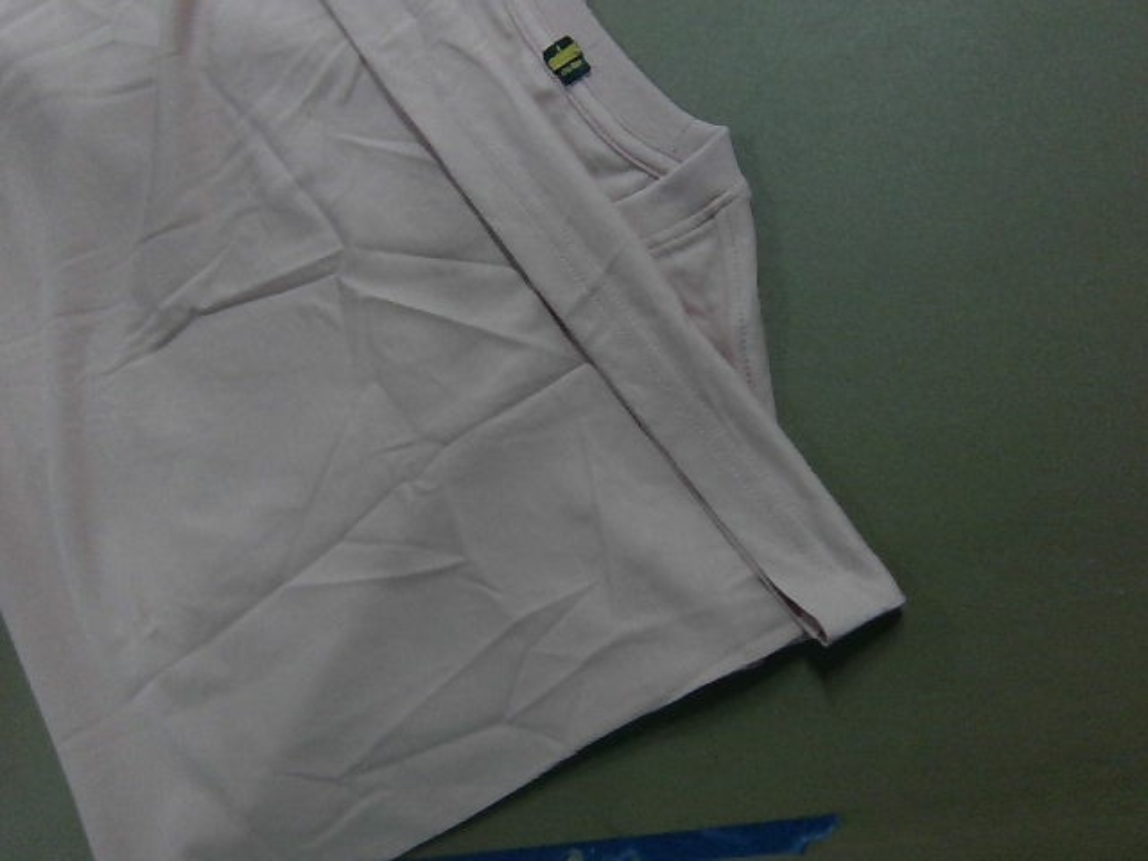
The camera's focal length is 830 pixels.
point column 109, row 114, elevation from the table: 0.0 in
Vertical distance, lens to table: 10.6 in
